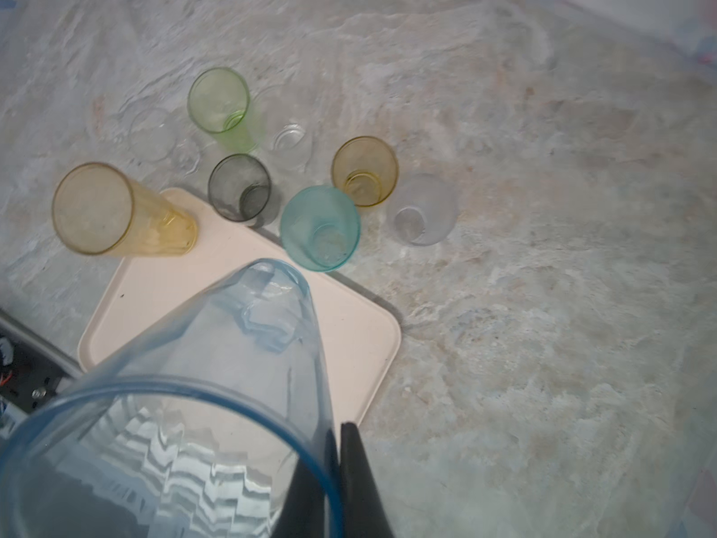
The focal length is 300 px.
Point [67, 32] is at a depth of 43.0 cm.
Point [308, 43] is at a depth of 43.4 cm.
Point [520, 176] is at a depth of 42.2 cm.
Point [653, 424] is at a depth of 40.4 cm.
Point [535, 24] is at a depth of 43.8 cm.
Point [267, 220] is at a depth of 40.9 cm.
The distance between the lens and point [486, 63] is 43.3 cm.
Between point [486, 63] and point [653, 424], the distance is 48.2 cm.
